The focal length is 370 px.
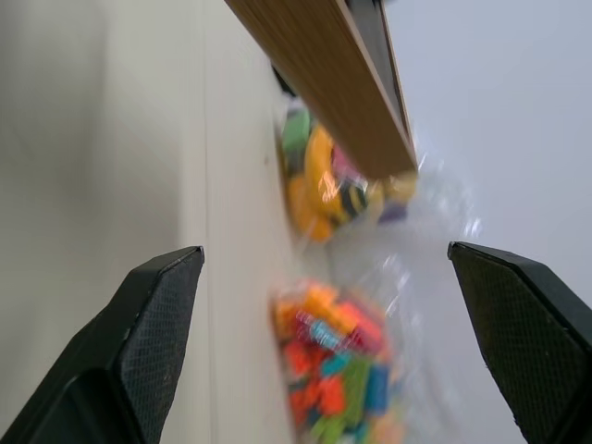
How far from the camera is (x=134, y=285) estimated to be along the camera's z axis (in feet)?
0.235

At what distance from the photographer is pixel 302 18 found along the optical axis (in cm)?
11.2

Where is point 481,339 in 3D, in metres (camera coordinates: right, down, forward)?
(0.046, 0.028, 0.087)

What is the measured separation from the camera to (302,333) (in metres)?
0.364

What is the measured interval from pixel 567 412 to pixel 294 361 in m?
0.320

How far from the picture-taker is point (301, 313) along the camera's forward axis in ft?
1.192

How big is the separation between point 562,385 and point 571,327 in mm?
10

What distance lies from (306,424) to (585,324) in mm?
342

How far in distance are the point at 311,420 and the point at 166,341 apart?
0.327 meters

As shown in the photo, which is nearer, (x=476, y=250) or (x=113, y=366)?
(x=113, y=366)

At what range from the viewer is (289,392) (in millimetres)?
353

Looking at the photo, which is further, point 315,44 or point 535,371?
point 315,44

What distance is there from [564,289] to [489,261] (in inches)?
0.66

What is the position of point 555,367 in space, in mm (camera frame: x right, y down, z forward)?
(45, 25, 62)

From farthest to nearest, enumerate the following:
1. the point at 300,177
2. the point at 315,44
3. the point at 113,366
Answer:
the point at 300,177
the point at 315,44
the point at 113,366

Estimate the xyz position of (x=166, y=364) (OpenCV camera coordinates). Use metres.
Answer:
(-0.025, 0.029, 0.074)

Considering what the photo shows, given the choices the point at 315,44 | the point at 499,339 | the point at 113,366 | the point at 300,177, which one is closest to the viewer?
the point at 113,366

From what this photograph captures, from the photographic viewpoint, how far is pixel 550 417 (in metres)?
0.063

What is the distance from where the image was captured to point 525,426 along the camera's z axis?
0.224ft

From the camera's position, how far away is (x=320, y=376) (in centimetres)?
36.0

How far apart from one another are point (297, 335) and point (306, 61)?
0.959 ft

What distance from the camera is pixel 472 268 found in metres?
0.093
